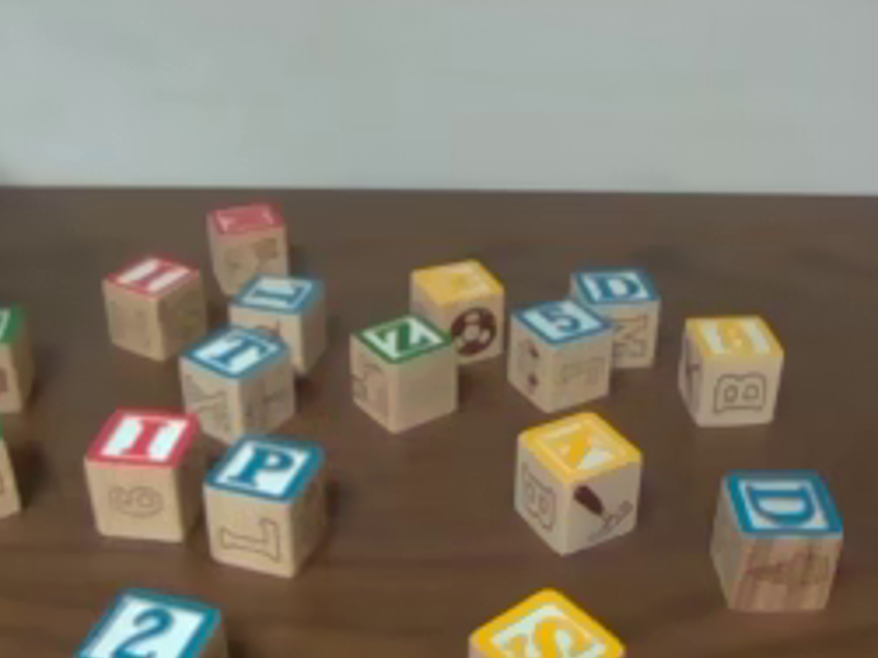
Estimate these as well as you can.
Prompt: If the green-faced cube @ x=400, y=351's image x-coordinate (increasing rightward) were mistakenly reported using the yellow-faced cube @ x=540, y=652's, would the value be too small or too large?
Response: too large

Prompt: Under the rule 'ignore the yellow-faced cube @ x=540, y=652 unless it is the farther of it and the green-faced cube @ x=400, y=351 from the lens', is the yellow-faced cube @ x=540, y=652 ignored?
Response: yes

Prompt: If the picture were mirrored top-to-bottom, would the yellow-faced cube @ x=540, y=652 then sit nearer the bottom edge than the green-faced cube @ x=400, y=351?
Response: no

Prompt: From the camera's view, a person staring at the yellow-faced cube @ x=540, y=652 hears 'look at the green-faced cube @ x=400, y=351'. Which way do they turn, right or left?
Response: left

Prompt: Applying a synthetic depth-of-field filter focused right near the lens, which would lose less detail, the yellow-faced cube @ x=540, y=652 or the green-faced cube @ x=400, y=351?
Response: the yellow-faced cube

